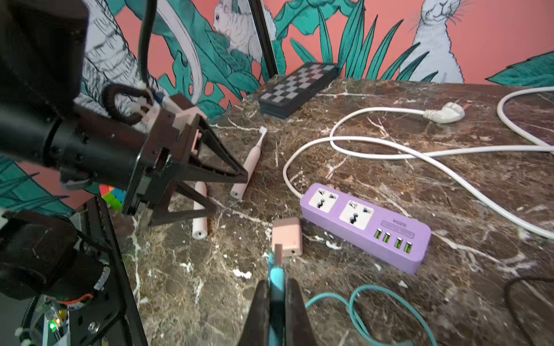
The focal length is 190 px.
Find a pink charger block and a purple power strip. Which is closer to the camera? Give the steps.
Pink charger block: at (287, 231), depth ≈ 27.4 cm
Purple power strip: at (385, 233), depth ≈ 23.1 cm
Compare the depths: 23.1 < 27.4
Closer: purple power strip
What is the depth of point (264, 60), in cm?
79.0
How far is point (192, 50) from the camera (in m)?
0.596
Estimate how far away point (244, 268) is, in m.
0.284
